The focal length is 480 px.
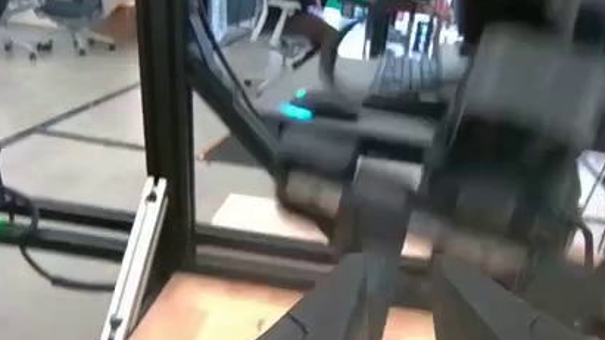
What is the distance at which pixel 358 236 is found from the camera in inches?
7.75

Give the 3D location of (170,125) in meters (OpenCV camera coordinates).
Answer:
(-0.117, -0.039, 0.446)

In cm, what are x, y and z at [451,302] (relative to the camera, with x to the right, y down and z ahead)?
(2.9, 2.6, 9.0)

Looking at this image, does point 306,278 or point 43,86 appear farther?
point 43,86

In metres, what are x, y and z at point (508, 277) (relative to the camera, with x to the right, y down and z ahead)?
(0.084, 0.044, 0.184)

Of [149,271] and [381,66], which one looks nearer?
[149,271]

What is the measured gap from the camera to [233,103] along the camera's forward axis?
438 millimetres

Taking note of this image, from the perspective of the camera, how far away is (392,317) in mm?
471

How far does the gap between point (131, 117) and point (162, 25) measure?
3.004 m

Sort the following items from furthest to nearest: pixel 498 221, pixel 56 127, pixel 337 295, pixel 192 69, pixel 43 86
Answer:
pixel 43 86 > pixel 56 127 > pixel 192 69 > pixel 498 221 > pixel 337 295

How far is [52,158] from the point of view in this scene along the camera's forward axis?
2.665 metres

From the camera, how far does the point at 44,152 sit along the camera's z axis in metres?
2.715

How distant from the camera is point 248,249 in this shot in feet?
1.782

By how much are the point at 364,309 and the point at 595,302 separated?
13.5cm

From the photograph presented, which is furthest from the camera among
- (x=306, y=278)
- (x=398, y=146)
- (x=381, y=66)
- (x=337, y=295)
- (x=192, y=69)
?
(x=381, y=66)

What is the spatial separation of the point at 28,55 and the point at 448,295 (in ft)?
16.012

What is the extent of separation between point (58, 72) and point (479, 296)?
4.397 m

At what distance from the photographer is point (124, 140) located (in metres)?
2.905

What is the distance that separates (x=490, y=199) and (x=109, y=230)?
1.558 feet

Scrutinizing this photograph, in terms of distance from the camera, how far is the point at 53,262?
0.533m

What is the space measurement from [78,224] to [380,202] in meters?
0.473

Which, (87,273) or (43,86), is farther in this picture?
(43,86)

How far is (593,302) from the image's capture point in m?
0.171
